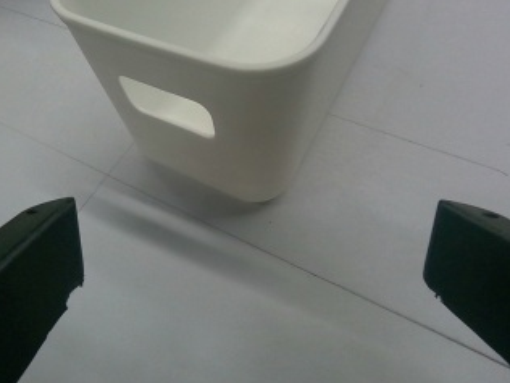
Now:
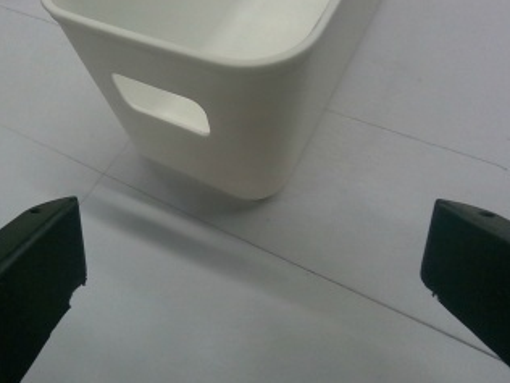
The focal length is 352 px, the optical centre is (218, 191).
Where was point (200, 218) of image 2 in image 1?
[203, 220]
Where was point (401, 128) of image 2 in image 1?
[403, 133]
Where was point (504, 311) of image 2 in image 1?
[504, 314]
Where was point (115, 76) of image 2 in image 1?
[121, 79]
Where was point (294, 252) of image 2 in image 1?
[296, 255]
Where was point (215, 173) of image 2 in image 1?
[218, 175]
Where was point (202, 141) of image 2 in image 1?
[206, 143]
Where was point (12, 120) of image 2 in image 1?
[17, 121]
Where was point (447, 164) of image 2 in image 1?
[449, 168]
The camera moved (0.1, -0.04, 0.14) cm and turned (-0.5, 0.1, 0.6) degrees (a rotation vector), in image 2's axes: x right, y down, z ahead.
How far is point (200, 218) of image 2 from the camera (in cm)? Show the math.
In image 1: (203, 220)
Lens distortion: small
Without the rotation = (203, 220) rotated by (0.5, -0.1, -0.6) degrees = (203, 217)
Shift in x = 203 - 200 = 3 px, too small to triangulate
Depth ≈ 18.1 cm
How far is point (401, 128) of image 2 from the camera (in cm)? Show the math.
In image 1: (403, 133)
Lens distortion: small
Without the rotation = (403, 133) rotated by (0.5, -0.1, -0.6) degrees = (402, 128)
Shift in x = 402 - 401 = 1 px, too small to triangulate
Depth ≈ 19.8 cm
